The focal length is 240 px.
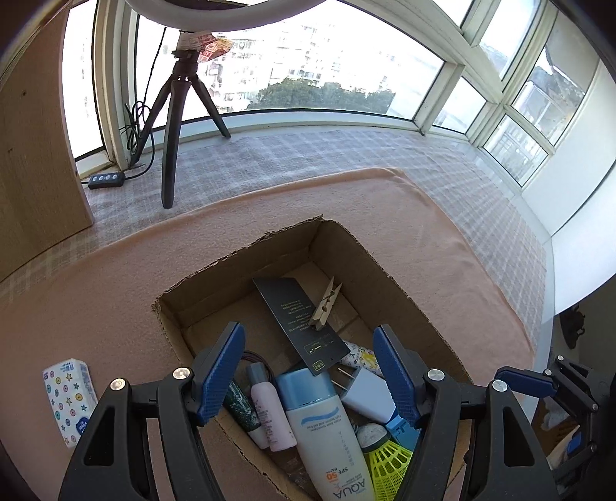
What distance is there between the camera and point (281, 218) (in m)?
0.287

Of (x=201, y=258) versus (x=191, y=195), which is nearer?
(x=201, y=258)

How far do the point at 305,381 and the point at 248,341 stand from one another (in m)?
0.062

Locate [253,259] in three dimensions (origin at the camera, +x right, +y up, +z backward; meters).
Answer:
(-0.046, 0.003, -0.190)

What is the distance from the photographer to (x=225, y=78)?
1.037 feet

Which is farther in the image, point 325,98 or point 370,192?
point 325,98

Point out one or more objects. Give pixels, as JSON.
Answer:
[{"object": "tissue pack", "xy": [69, 401]}]

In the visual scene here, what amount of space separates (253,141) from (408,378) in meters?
0.418

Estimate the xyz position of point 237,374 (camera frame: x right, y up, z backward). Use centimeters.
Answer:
(-6.0, -9.2, -17.4)

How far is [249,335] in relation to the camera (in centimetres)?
19.7

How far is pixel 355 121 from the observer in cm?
53.0

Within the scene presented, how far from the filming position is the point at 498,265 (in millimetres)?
395

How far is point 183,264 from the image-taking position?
21.9 cm

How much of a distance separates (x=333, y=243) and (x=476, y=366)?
0.263 m

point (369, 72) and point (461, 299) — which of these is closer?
point (461, 299)

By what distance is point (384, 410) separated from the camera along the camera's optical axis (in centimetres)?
16.3

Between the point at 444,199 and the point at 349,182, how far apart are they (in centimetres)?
25.2

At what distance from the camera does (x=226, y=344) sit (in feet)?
0.307
